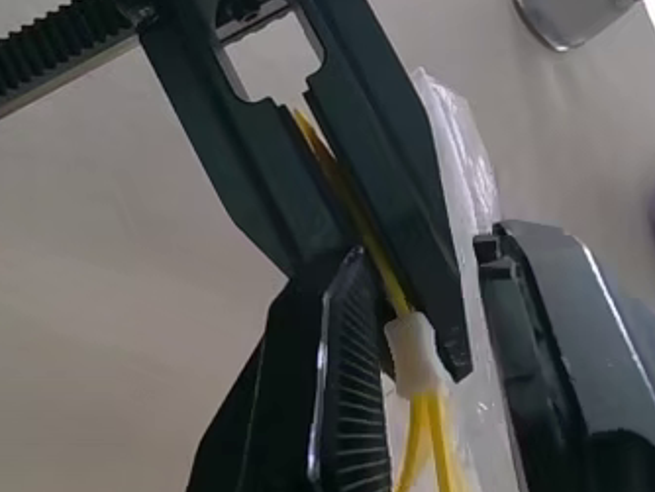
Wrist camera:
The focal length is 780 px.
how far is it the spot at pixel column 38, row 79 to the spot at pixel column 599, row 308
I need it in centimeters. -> ~10.0 centimeters.
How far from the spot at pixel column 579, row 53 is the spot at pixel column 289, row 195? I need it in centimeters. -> ~47.4 centimeters.
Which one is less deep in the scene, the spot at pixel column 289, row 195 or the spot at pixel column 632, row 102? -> The spot at pixel column 289, row 195.
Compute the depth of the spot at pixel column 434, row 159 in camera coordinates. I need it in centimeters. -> ~10.5 centimeters.
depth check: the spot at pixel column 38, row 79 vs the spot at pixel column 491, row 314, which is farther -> The spot at pixel column 38, row 79.
